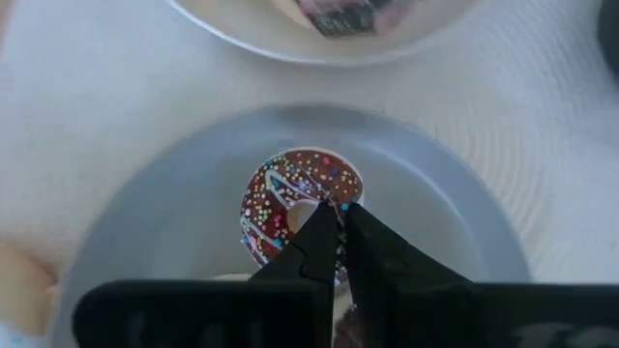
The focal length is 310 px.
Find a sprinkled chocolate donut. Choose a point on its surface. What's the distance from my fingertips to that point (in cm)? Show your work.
Where the fingertips would meet: pixel (340, 227), depth ≈ 10.9 cm
Sprinkled chocolate donut: pixel (306, 177), depth ≈ 12.1 cm
Ahead = object depth − fingertip depth = 12.1 − 10.9 = 1.2 cm
Right of the fingertips ≈ -1.2 cm
Down from the fingertips ≈ -1.7 cm
Straight-line distance = √(ahead² + right² + down²) = √(1.2² + (-1.2)² + (-1.7)²) = 2.4 cm
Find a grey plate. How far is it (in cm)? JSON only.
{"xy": [166, 232], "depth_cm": 13.4}
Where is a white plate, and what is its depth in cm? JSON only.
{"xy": [248, 22], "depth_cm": 13.4}
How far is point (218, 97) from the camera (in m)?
0.15
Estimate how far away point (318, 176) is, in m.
0.12
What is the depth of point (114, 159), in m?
0.14
